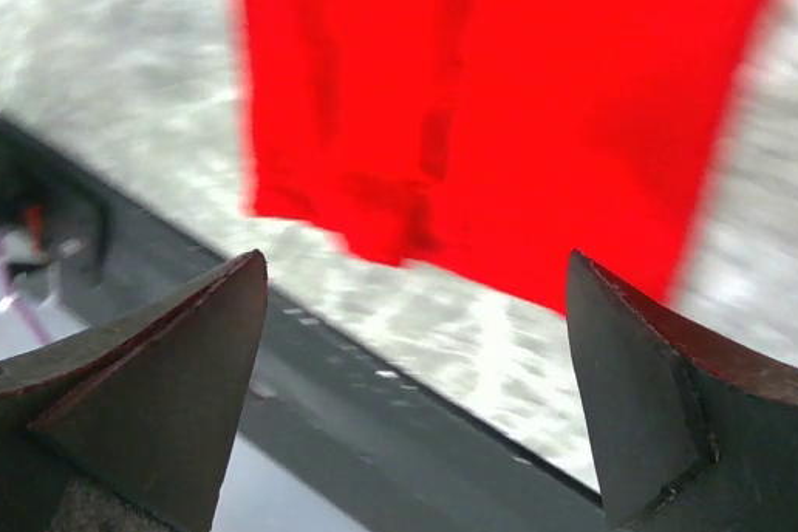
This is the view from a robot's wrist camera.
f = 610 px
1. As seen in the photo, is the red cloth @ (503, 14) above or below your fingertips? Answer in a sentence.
The red cloth @ (503, 14) appears above the fingertips in the photo.
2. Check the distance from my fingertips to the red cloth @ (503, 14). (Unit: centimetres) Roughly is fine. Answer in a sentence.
Measured from the fingertips, the red cloth @ (503, 14) is 12cm away.
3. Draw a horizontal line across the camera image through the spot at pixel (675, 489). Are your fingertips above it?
Yes.
